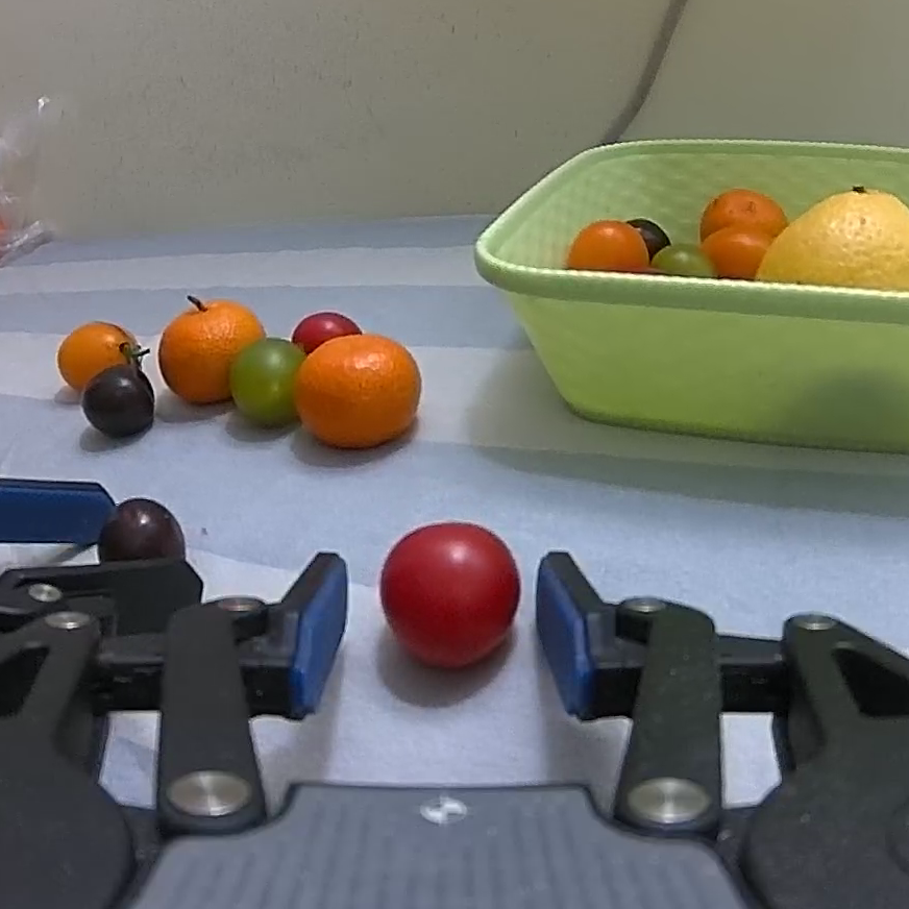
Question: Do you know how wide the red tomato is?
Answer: 27 mm

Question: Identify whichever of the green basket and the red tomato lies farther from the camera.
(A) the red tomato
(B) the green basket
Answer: B

